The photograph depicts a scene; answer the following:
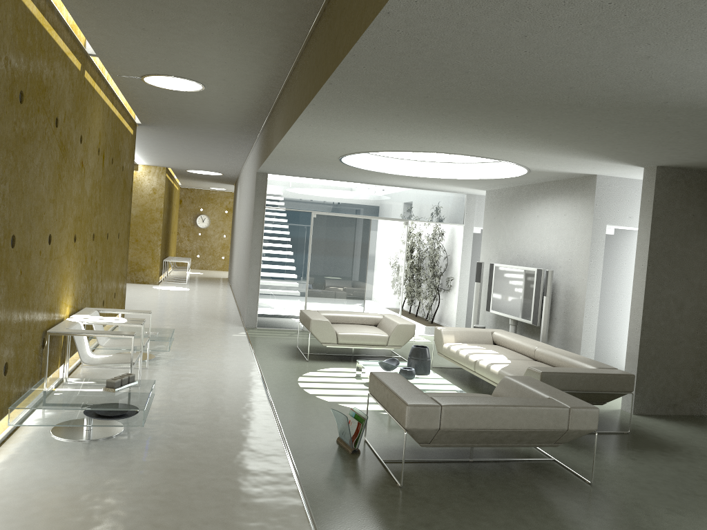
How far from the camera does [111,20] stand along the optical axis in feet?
16.6

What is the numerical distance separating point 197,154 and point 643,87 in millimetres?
11276

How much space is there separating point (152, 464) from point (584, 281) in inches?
221

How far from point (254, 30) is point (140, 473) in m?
3.49

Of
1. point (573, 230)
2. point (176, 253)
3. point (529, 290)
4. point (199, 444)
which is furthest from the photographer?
point (176, 253)

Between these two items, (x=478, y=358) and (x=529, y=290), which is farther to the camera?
(x=529, y=290)

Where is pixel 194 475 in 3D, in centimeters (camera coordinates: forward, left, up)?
(408, 106, -140)

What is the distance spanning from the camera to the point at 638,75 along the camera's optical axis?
3470 mm

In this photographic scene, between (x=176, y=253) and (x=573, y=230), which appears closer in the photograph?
(x=573, y=230)

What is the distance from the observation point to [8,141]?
13.3 feet

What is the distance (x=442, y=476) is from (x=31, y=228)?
3.60m

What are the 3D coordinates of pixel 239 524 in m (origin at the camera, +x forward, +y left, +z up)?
(3.45, 0.64, -1.46)

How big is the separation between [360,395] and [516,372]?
1.65 meters

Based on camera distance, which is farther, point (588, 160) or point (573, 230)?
point (573, 230)

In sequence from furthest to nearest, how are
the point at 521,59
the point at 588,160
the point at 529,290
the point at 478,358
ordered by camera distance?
the point at 529,290
the point at 478,358
the point at 588,160
the point at 521,59

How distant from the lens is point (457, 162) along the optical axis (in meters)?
9.13

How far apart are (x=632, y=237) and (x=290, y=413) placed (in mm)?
5072

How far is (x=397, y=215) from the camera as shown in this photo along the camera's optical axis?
11.2 metres

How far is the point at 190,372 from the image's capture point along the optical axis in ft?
23.0

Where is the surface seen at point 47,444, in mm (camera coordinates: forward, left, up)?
(4419, 2210, -1298)

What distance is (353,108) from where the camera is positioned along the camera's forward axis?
16.1 ft

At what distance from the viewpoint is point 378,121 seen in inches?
210

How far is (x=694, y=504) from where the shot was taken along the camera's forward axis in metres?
4.26
